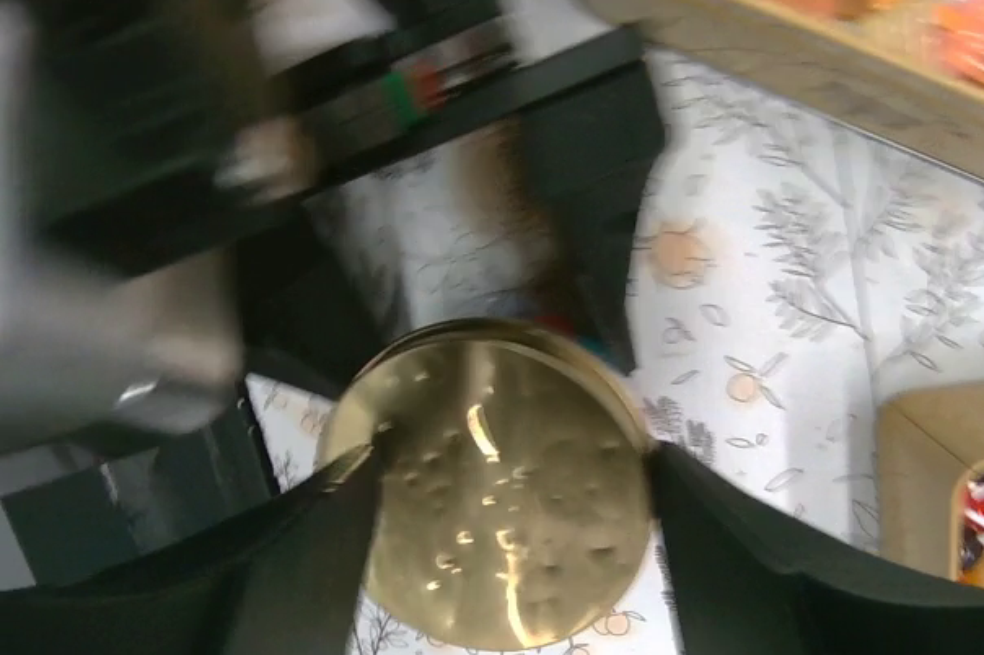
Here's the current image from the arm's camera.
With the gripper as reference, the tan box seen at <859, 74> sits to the right.
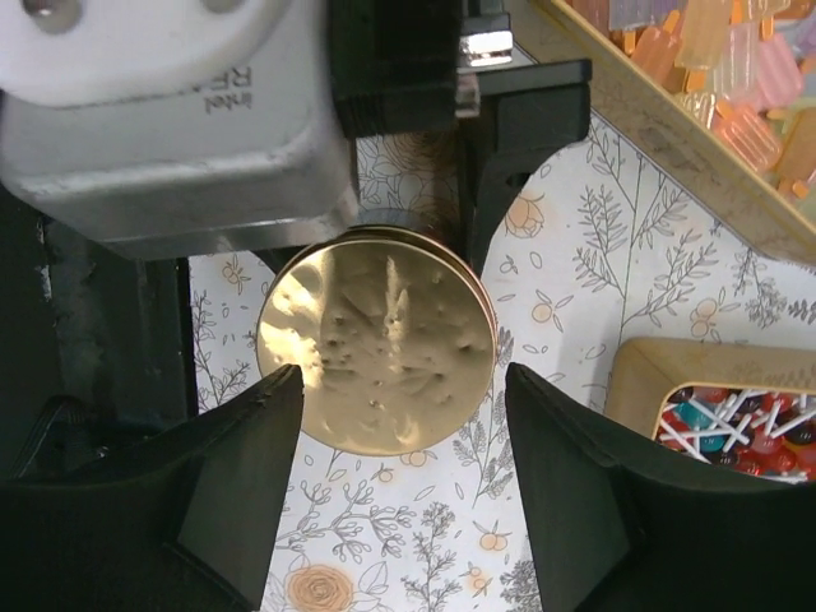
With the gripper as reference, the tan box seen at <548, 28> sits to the right.
